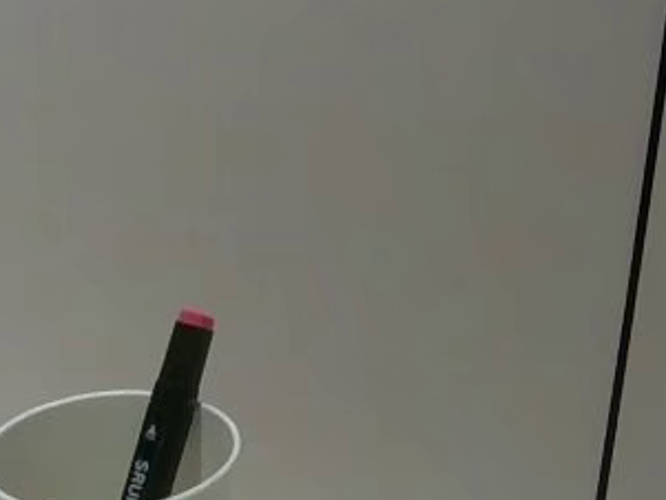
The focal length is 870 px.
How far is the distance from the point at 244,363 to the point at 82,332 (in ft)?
0.289

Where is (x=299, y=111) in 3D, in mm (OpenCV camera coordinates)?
(-15, -60, 386)

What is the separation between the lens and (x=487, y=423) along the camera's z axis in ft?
1.361

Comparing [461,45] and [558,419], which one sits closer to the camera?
[461,45]

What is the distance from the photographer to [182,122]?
399mm

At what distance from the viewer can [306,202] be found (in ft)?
1.308

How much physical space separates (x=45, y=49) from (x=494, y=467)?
0.290 metres

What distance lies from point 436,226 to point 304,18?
0.106 m

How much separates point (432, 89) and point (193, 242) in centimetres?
13.4

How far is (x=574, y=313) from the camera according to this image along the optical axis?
0.389m

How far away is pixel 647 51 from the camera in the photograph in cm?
34.9

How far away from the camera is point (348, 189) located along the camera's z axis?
39.2 centimetres

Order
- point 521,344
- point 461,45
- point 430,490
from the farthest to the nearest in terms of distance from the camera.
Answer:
point 430,490
point 521,344
point 461,45

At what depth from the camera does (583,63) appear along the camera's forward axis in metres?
0.355

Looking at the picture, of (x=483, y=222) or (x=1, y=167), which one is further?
(x=1, y=167)

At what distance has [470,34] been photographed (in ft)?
1.184

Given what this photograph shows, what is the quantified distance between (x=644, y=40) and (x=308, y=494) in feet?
0.881

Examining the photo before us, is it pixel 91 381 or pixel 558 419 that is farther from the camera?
pixel 91 381

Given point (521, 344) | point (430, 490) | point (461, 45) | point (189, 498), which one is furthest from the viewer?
point (430, 490)

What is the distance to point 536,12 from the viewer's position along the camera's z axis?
0.353 metres

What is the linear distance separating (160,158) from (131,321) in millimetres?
88

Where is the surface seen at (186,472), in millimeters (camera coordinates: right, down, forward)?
(-57, 87, 335)

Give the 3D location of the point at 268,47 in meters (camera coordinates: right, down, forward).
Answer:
(-0.028, -0.087, 0.380)
